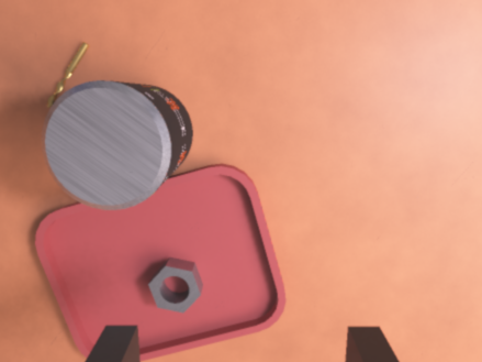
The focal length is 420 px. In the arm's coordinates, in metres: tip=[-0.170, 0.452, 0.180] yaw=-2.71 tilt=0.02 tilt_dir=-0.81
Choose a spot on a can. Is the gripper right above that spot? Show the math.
Can: pixel (114, 142)
Where the gripper would land: (245, 210)
Offset right in the picture: about -0.072 m
Offset up in the picture: about 0.067 m
Picture right, in the arm's axes = (cos(yaw), sin(yaw)) = (cos(-2.71), sin(-2.71)) = (-0.908, -0.418)
Picture up, in the arm's axes = (-sin(yaw), cos(yaw)) = (0.418, -0.908)
Move = offset right * picture right + offset up * picture up = -0.072 * (-0.908, -0.418) + 0.067 * (0.418, -0.908) = (0.093, -0.031) m
New position = tip + move = (-0.170, 0.452) + (0.093, -0.031) = (-0.077, 0.421) m
Distance to move = sqrt(0.093^2 + (-0.031)^2) = 0.098 m
Lined up (within 0.02 m)? 0.098 >= 0.02, so no
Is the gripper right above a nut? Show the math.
Nut: pixel (174, 297)
Where the gripper would land: (245, 210)
Offset right in the picture: about -0.061 m
Offset up in the picture: about -0.075 m
Picture right, in the arm's axes = (cos(yaw), sin(yaw)) = (cos(-2.71), sin(-2.71)) = (-0.908, -0.418)
Picture up, in the arm's axes = (-sin(yaw), cos(yaw)) = (0.418, -0.908)
Move = offset right * picture right + offset up * picture up = -0.061 * (-0.908, -0.418) + (-0.075) * (0.418, -0.908) = (0.024, 0.094) m
New position = tip + move = (-0.170, 0.452) + (0.024, 0.094) = (-0.146, 0.546) m
Distance to move = sqrt(0.024^2 + 0.094^2) = 0.097 m
Lined up (within 0.02 m)? 0.097 >= 0.02, so no
